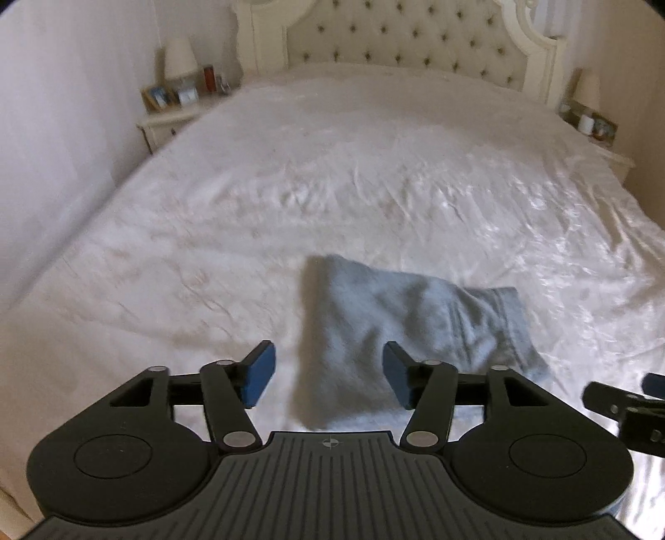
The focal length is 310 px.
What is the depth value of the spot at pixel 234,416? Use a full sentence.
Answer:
From where the picture was taken, the spot at pixel 234,416 is about 7.3 cm away.
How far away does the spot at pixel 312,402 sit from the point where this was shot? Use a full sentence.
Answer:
The spot at pixel 312,402 is at a depth of 31.4 cm.
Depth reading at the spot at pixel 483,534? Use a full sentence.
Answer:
The spot at pixel 483,534 is at a depth of 3.5 cm.
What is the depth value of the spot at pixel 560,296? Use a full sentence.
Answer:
Along the camera's viewing axis, the spot at pixel 560,296 is 39.1 cm out.
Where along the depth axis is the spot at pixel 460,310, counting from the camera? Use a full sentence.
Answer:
The spot at pixel 460,310 appears at a camera distance of 35.8 cm.
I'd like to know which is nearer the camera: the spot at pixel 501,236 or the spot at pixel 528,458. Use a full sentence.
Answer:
Of the spot at pixel 501,236 and the spot at pixel 528,458, the camera is closer to the spot at pixel 528,458.
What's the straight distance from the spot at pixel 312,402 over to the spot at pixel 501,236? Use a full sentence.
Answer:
distance from the spot at pixel 312,402 to the spot at pixel 501,236 is roughly 40.0 cm
